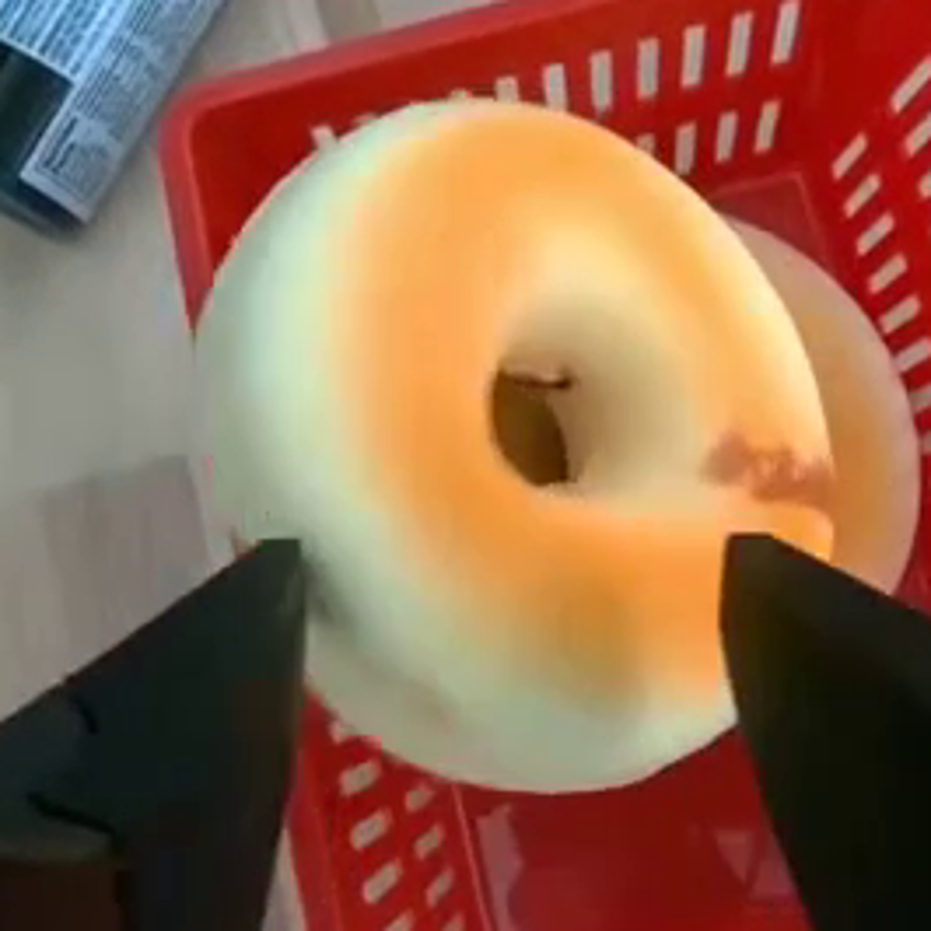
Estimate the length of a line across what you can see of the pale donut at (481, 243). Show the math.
Actual size ≈ 7.1 cm
Opposite edges: (360, 132), (683, 753)
Apparent size = √((683 − 360)² + (753 − 132)²) = 700 px
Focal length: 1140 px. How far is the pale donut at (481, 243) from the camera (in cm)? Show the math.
Distance = focal length × actual size ÷ apparent size = 1140 × 7.1 ÷ 700 = 11.6 cm
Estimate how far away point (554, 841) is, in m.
0.201
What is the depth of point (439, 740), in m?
0.111
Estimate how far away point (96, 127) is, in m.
0.200
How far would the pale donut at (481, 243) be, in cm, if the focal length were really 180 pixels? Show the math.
Distance = focal length × actual size ÷ apparent size = 180 × 7.1 ÷ 700 = 1.8 cm
